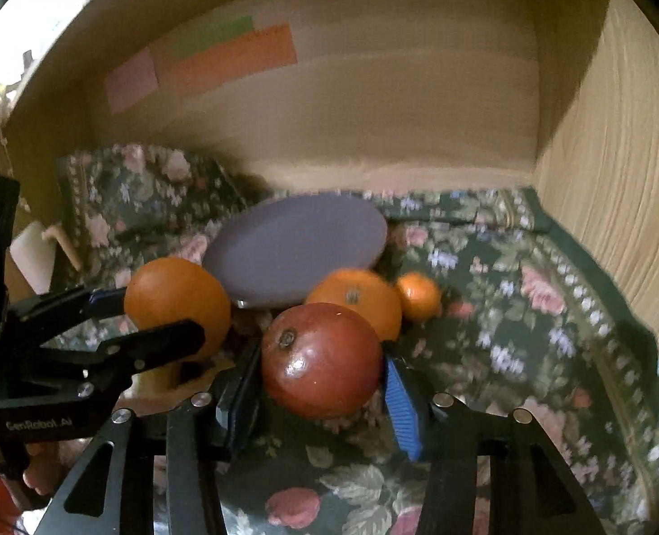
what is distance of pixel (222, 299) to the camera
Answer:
Roughly 14.5 cm
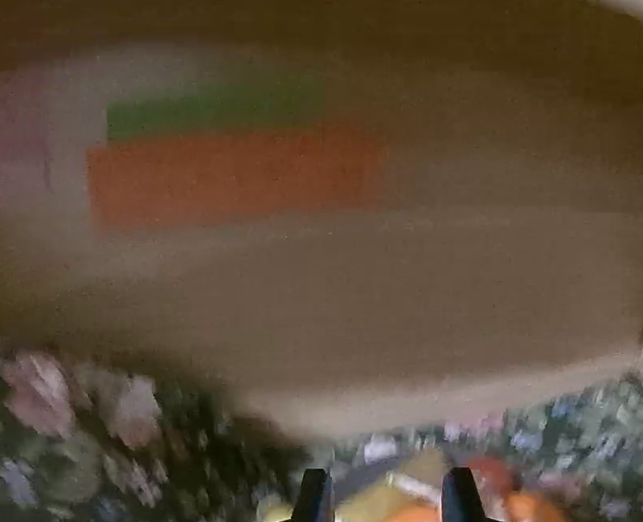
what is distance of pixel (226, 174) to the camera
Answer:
Roughly 33.1 cm
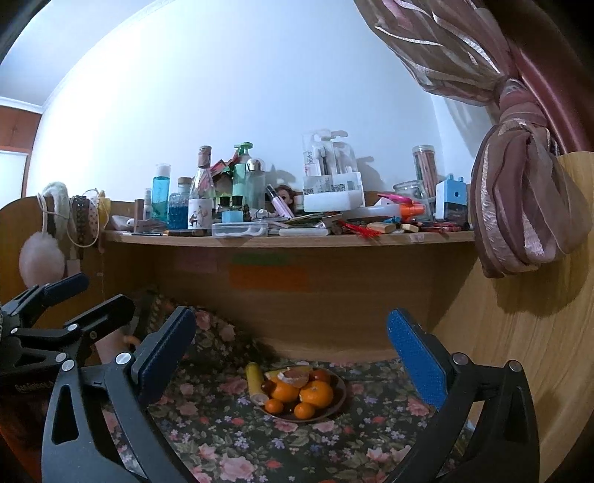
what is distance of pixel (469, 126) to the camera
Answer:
Roughly 31.9 cm
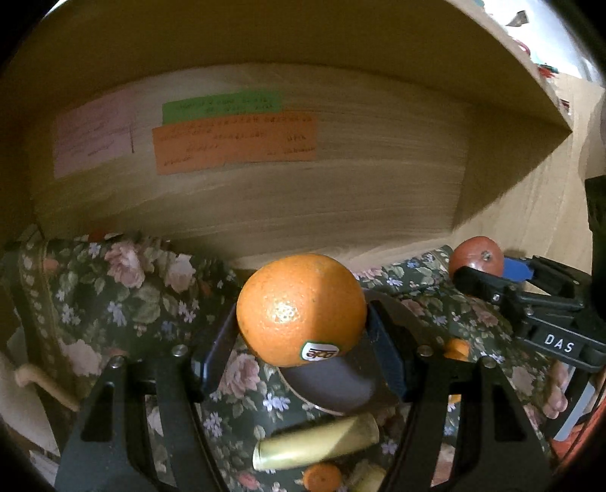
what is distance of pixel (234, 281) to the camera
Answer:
Roughly 30.5 cm
